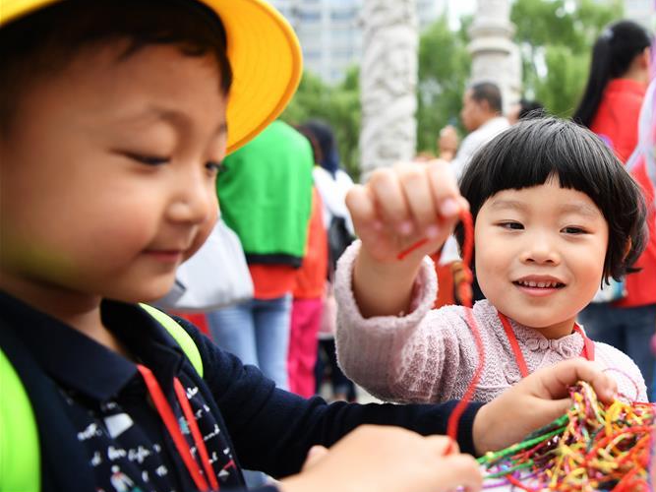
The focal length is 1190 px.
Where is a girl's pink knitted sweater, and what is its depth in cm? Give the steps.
Pixel: (447, 347)
Opposite edges: (335, 333), (642, 380)
Span in the image = √((642 - 335)² + (380 - 333)²) = 311 px
Physical span ≈ 33.2 cm
Depth = focal length × physical span / span in the image = 1190 × 33.2 / 311 = 127.0 cm
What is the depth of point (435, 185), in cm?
99.7
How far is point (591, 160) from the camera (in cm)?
137.5
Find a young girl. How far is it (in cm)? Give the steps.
Pixel: (518, 266)
Opposite edges: (338, 354), (633, 183)
Span in the image = √((633 - 338)² + (354 - 183)²) = 341 px
Physical span ≈ 38.9 cm
Depth = focal length × physical span / span in the image = 1190 × 38.9 / 341 = 135.8 cm
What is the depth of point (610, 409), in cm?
107.6
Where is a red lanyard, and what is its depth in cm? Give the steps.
Pixel: (177, 430)
Opposite edges: (140, 364), (212, 490)
Span in the image = √((212 - 140)² + (490 - 364)²) = 145 px
Physical span ≈ 12.4 cm
Depth = focal length × physical span / span in the image = 1190 × 12.4 / 145 = 101.8 cm
